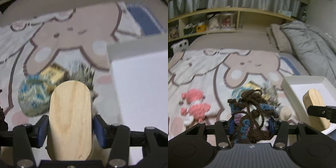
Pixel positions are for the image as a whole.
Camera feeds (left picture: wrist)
How far is the wood block at x=70, y=119 from me, looking through this camera, in meters?
=> 0.126
How far is the spot at pixel x=72, y=54 from me, looking through this camera, in meters?
=> 0.423
How far is the spot at pixel x=126, y=137 from me, looking through this camera, in meters?
=> 0.081
How far is the spot at pixel x=110, y=110 from me, looking through this camera, in meters?
=> 0.299
How far is the spot at pixel x=47, y=107 from me, looking through this camera, in meters?
=> 0.320
How far is the spot at pixel x=17, y=105 from me, looking through this camera, in meters?
=> 0.346
